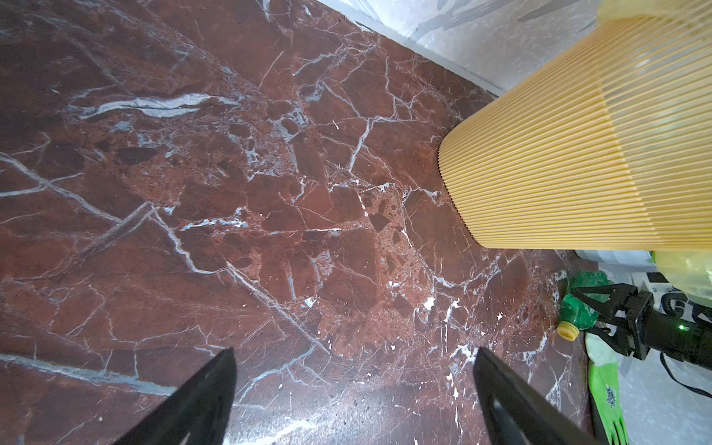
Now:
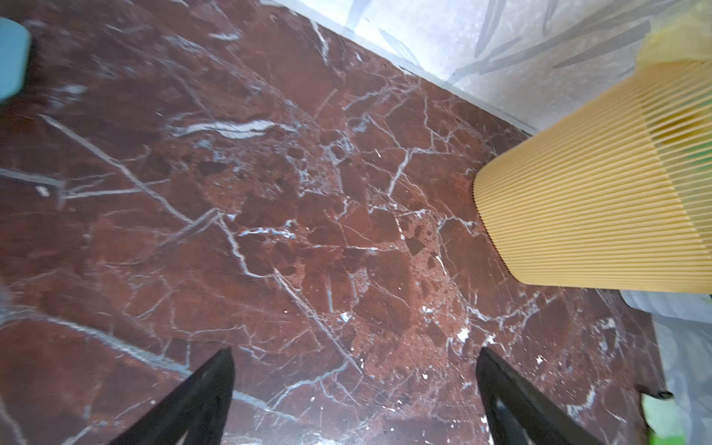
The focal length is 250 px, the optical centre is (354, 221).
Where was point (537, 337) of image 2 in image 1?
[498, 296]
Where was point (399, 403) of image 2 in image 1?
[369, 375]
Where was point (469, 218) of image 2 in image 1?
[434, 188]
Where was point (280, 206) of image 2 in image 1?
[227, 193]
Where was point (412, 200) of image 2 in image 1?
[375, 174]
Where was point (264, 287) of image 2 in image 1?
[217, 283]
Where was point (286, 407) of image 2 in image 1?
[253, 398]
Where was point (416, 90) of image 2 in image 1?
[375, 50]
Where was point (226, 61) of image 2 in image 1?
[139, 18]
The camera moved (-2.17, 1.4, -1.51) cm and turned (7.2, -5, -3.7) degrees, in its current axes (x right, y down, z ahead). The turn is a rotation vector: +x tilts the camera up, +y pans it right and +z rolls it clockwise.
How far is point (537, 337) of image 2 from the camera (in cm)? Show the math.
Match in image 1: (498, 296)
Lens distortion: small, but non-square pixels can throw off triangulation
Depth ≈ 39.3 cm
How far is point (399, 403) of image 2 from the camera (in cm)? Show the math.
Match in image 1: (369, 375)
Lens distortion: small, but non-square pixels can throw off triangulation
Depth ≈ 28.1 cm
